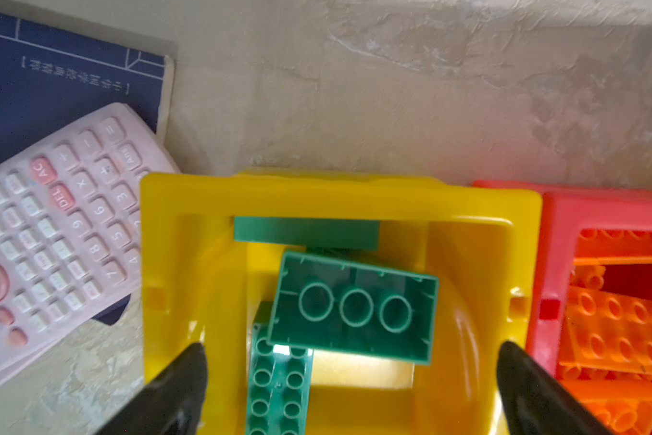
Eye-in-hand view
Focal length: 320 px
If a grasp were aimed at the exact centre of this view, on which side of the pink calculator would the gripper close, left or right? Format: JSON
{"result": "right"}
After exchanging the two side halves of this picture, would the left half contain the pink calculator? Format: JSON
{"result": "no"}
